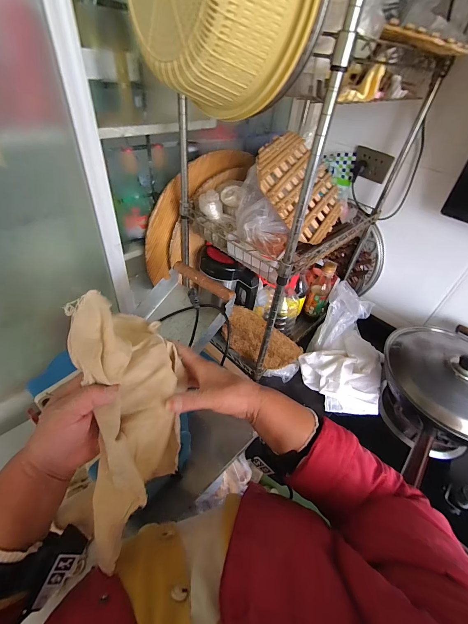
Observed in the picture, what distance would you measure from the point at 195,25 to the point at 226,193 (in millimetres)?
386

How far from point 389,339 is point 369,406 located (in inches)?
7.99

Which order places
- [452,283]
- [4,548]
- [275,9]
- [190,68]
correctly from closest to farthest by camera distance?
[4,548] < [275,9] < [190,68] < [452,283]

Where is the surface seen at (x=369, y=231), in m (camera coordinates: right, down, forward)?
(0.440, -0.262, 0.912)

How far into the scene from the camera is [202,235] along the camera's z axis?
2.351 ft

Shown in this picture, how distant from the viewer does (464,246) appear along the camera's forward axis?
0.80 metres

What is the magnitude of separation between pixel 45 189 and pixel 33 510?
20.48 inches

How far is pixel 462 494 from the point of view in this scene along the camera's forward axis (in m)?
0.66

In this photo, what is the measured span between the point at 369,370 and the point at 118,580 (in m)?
0.76

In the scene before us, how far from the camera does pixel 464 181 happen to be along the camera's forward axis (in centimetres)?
99.6

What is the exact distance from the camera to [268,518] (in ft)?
0.98

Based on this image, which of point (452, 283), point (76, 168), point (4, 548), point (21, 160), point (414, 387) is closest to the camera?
point (4, 548)

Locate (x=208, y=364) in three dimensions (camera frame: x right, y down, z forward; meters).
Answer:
(-0.035, 0.072, 0.386)

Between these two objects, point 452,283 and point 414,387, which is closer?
point 414,387

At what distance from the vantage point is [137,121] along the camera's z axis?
625mm

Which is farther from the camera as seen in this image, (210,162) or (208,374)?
(210,162)

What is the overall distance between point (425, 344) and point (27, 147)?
988 mm

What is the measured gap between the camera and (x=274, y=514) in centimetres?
30.1

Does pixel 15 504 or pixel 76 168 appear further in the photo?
pixel 76 168

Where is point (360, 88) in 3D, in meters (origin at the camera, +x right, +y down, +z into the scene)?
(0.198, -0.350, 0.439)

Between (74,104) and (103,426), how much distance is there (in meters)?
0.53

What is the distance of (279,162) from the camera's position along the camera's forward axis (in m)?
0.65

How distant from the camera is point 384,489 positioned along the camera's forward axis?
0.34 meters
